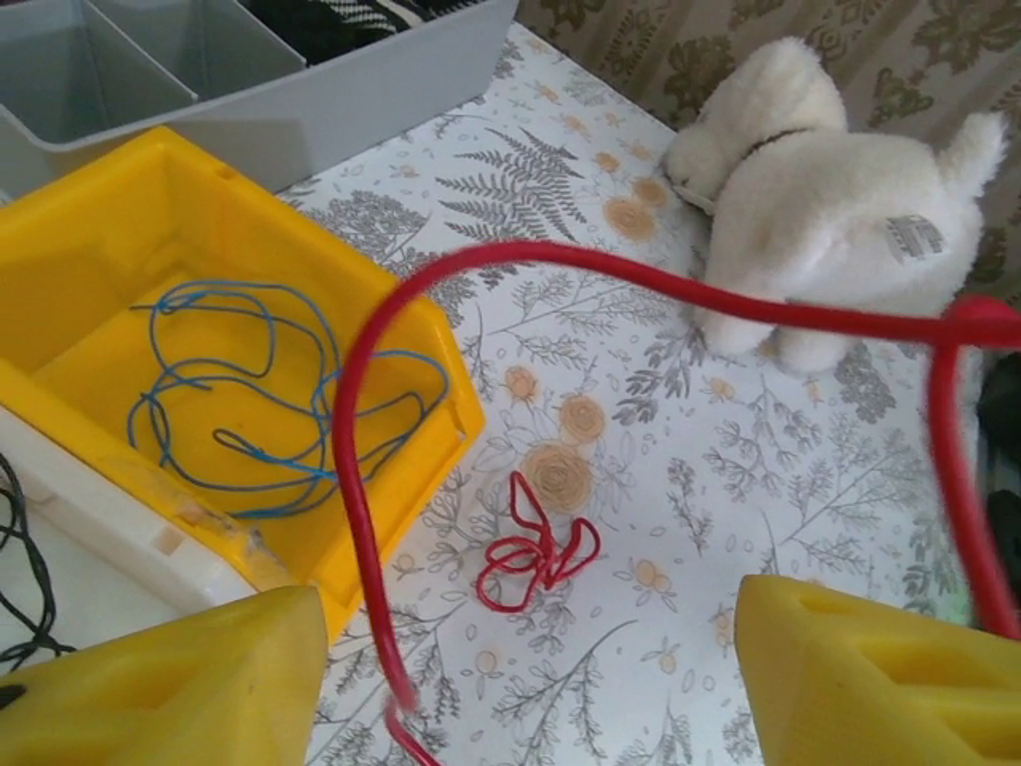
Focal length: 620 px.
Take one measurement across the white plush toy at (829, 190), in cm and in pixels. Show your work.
Physical size ≈ 20.9 cm
Opposite edges: (679, 133), (977, 246)
Apparent size = √((977 − 679)² + (246 − 133)²) = 319 px
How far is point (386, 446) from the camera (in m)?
0.289
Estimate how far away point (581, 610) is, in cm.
29.1
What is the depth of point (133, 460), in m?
0.183
